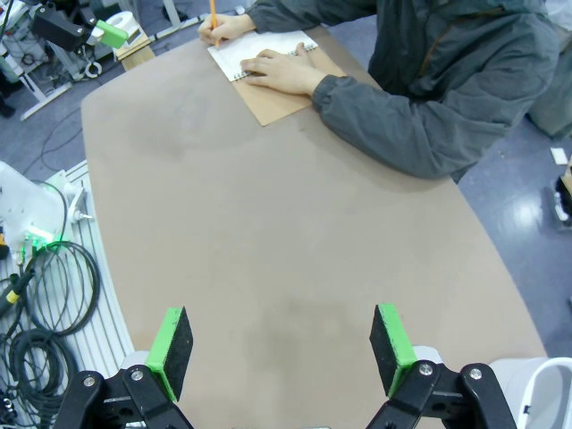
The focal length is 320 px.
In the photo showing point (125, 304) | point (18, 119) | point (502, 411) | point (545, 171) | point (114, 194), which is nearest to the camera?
point (502, 411)

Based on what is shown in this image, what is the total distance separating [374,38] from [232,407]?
6.886 ft

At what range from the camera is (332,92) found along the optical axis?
50.5 cm

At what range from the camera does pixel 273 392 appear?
416 mm

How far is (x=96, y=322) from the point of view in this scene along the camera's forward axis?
0.60 meters

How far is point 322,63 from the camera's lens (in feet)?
2.03

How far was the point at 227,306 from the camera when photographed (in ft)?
1.52

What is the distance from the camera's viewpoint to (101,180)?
0.55 metres

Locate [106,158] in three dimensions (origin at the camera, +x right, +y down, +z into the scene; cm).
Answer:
(-35.7, -12.6, 56.9)

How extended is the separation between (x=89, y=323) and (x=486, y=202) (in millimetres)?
1701

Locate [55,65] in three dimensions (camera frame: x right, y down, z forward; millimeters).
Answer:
(-1918, -1302, 1979)

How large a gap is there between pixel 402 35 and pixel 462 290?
0.49 meters

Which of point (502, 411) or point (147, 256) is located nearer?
point (502, 411)

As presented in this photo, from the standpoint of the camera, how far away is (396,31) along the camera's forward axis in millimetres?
566

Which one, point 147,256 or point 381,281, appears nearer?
point 381,281

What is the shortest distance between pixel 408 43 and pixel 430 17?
99 mm

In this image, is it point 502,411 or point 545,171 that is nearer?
point 502,411

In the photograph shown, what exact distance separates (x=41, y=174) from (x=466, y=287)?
2234mm

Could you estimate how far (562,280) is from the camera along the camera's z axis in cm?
125.9

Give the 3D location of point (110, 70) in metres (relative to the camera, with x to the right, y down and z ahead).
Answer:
(-1.255, -1.084, 1.896)

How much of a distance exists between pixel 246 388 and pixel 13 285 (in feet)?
1.93

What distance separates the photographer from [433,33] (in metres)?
0.45

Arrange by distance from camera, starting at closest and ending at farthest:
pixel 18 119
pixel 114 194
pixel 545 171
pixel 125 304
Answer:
pixel 125 304, pixel 114 194, pixel 545 171, pixel 18 119
